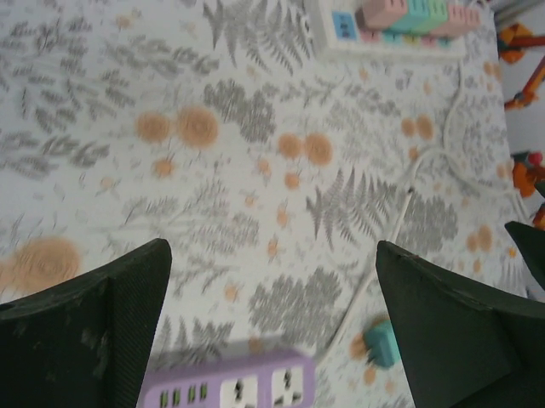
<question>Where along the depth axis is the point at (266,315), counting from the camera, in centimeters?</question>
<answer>about 33.8 centimeters</answer>
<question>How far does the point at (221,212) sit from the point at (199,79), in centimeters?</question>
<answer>about 13.4 centimeters</answer>
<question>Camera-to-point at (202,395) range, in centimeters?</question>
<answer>about 26.7 centimeters</answer>
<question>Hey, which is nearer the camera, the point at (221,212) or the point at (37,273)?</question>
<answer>the point at (37,273)</answer>
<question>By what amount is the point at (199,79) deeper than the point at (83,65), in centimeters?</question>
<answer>about 5.2 centimeters</answer>
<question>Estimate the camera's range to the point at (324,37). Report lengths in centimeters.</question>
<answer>about 38.9 centimeters</answer>
